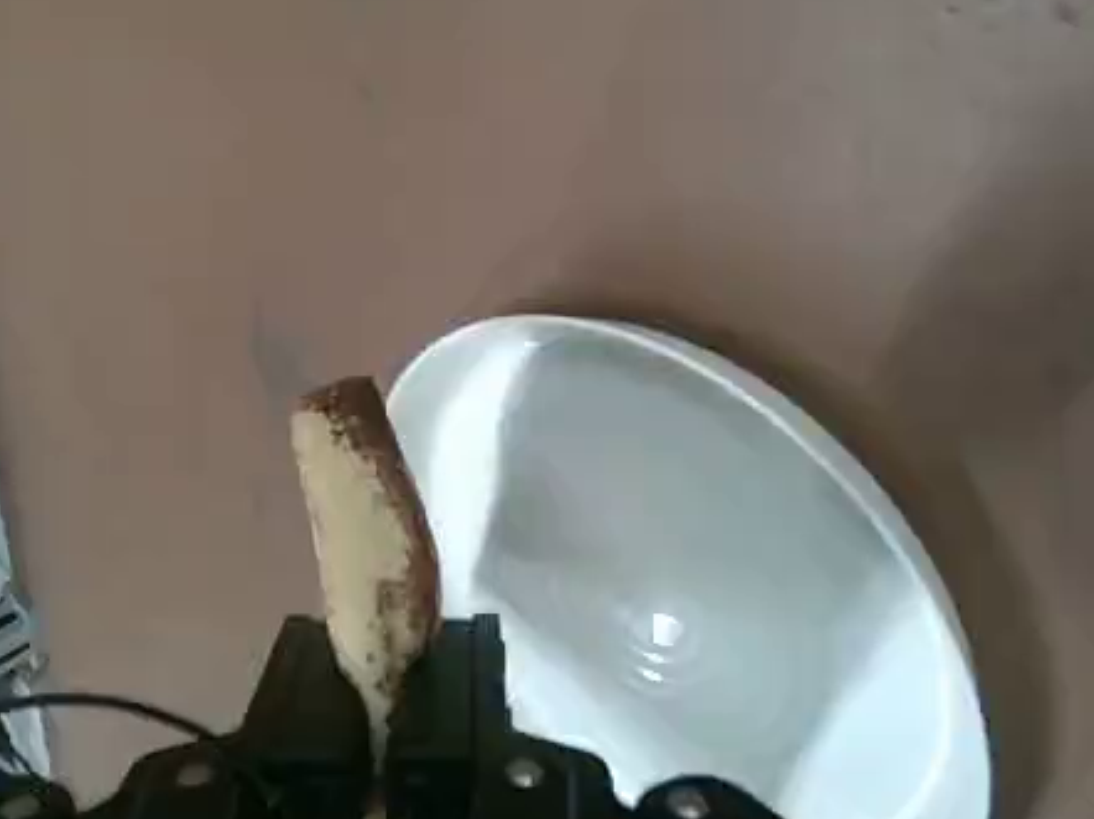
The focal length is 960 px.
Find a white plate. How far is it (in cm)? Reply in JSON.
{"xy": [719, 602], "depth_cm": 24.1}
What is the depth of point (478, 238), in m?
0.258
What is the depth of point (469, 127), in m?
0.245
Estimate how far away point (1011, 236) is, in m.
0.166
